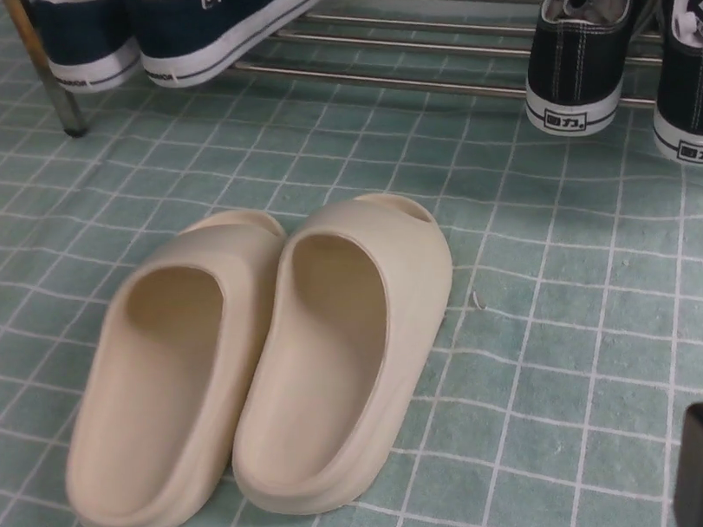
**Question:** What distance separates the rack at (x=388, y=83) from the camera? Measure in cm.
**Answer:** 74.3

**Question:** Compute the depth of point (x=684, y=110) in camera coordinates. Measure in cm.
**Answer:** 50.4

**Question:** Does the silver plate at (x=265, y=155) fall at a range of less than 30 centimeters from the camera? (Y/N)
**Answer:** No silver plate in view.

